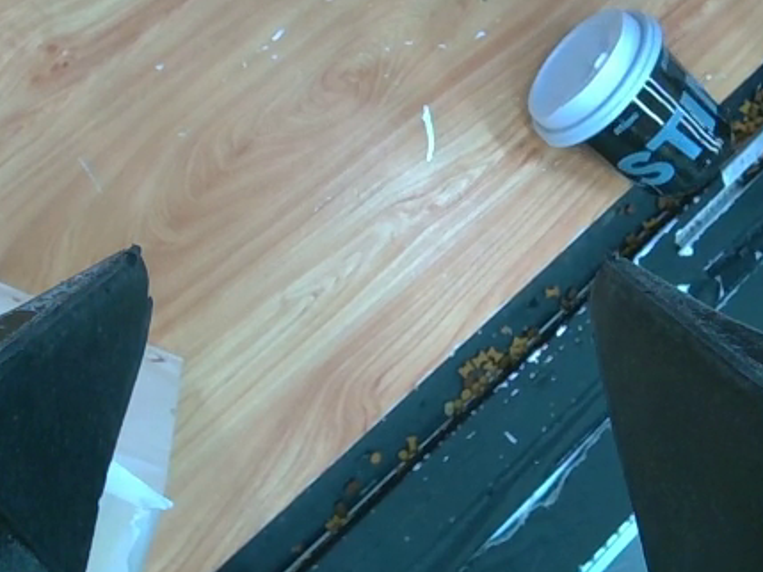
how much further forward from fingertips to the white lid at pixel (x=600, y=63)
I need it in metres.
0.224

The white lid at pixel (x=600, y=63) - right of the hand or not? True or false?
True

